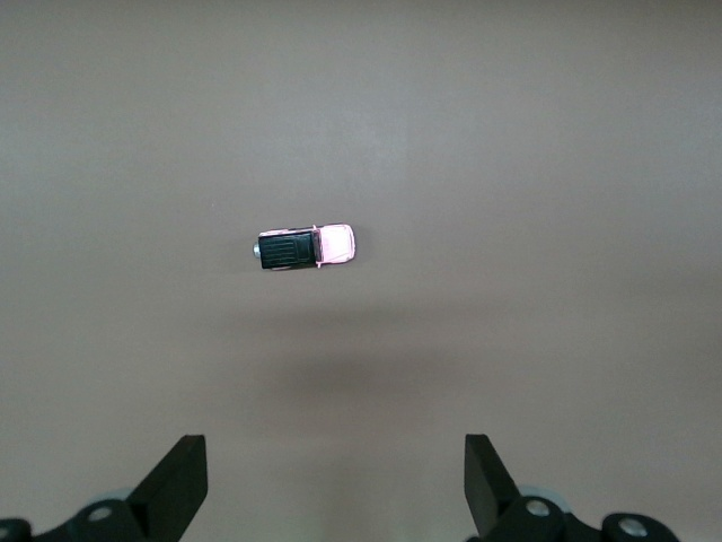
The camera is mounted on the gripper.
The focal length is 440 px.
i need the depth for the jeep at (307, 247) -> The z-distance from the camera to the jeep at (307, 247) is 56.7 cm.
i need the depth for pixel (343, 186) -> The z-distance from the camera to pixel (343, 186) is 59.8 cm.
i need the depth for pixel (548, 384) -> The z-distance from the camera to pixel (548, 384) is 64.0 cm.
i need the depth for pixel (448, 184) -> The z-distance from the camera to pixel (448, 184) is 59.7 cm.
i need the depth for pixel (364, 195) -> The z-distance from the camera to pixel (364, 195) is 60.0 cm.
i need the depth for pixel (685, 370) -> The z-distance from the camera to pixel (685, 370) is 63.7 cm.
